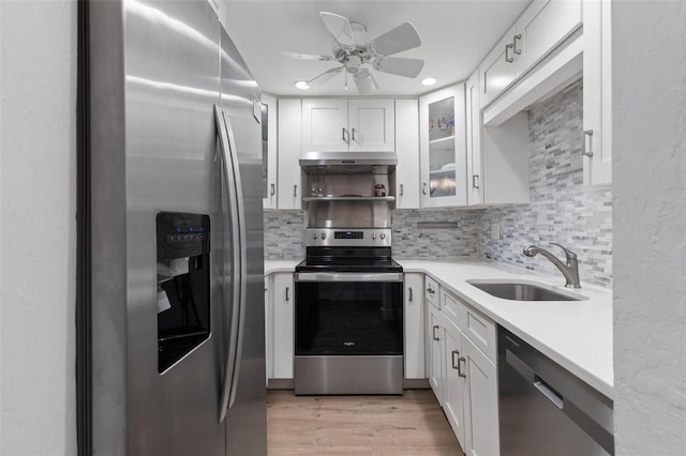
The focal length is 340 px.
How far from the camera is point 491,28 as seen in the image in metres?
1.92

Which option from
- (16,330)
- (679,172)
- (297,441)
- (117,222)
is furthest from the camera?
(297,441)

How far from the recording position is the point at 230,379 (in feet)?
2.85

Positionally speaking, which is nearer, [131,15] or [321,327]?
[131,15]

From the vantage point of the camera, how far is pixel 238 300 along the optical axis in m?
0.85

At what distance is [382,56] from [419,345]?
196cm

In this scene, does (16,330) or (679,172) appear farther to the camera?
(16,330)

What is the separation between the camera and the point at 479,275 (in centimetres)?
214

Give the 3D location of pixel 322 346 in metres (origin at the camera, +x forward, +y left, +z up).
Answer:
(2.49, 0.15, -0.88)

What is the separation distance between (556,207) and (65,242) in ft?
7.33

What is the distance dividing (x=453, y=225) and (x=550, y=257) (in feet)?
4.72

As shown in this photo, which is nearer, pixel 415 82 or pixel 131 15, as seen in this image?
pixel 131 15

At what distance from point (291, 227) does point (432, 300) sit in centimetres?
148

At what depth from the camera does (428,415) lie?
2.19 m

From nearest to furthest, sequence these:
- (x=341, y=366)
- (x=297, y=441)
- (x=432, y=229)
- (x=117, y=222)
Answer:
(x=117, y=222)
(x=297, y=441)
(x=341, y=366)
(x=432, y=229)

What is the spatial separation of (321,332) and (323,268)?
47 cm

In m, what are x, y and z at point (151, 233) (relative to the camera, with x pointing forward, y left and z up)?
(0.59, 0.34, -0.01)

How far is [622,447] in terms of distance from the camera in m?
0.42

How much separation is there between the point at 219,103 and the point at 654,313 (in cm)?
95

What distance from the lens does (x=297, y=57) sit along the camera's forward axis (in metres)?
1.88

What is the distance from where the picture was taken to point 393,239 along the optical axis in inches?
124

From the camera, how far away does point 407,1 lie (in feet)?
5.59

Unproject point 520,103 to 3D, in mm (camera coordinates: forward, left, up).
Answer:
(1837, -967, 681)
